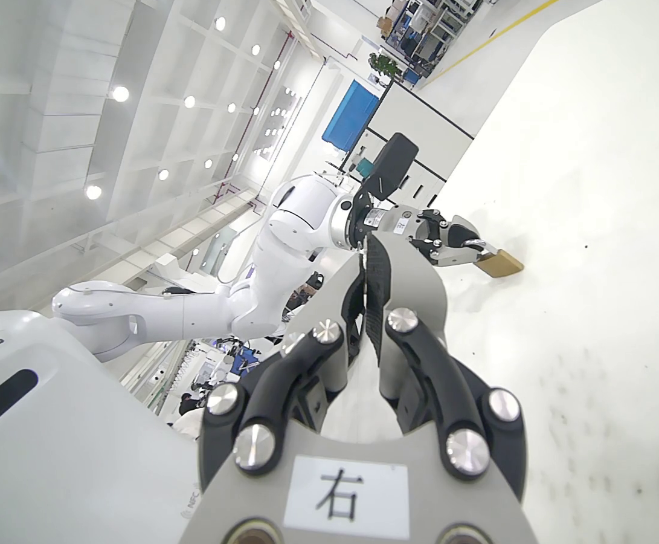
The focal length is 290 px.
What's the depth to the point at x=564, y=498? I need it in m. 0.17m.
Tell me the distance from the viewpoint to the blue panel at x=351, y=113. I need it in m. 1.87m.
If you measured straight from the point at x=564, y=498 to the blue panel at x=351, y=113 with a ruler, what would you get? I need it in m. 2.09m.
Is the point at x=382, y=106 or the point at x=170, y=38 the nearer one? The point at x=382, y=106.
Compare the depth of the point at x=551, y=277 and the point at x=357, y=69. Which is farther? The point at x=357, y=69.
